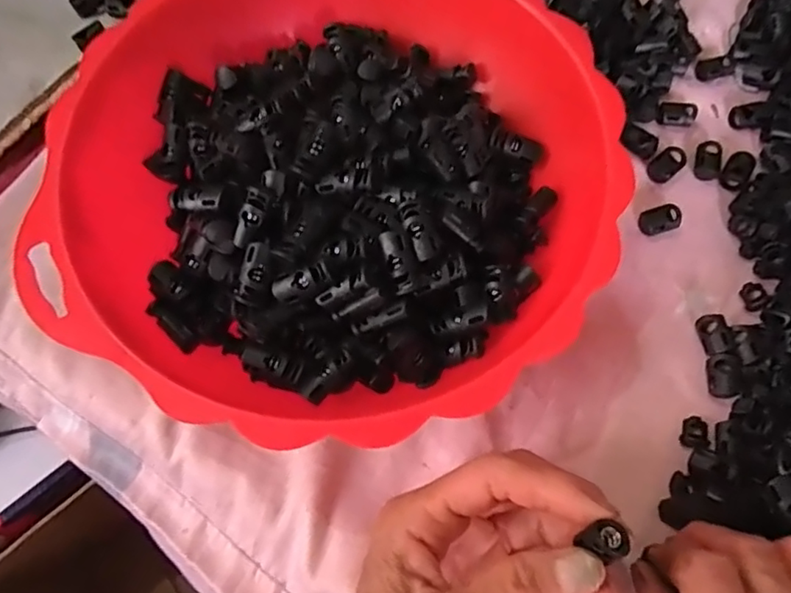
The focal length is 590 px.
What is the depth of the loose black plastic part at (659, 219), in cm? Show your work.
Edges: (637, 226), (681, 213)
True size ≈ 2.4 cm
Apparent size = sqrt((681 - 637)^2 + (226 - 213)^2) = 46 px
Depth = focal length * true size / apparent size = 590 * 2.4 / 46 = 30.8 cm
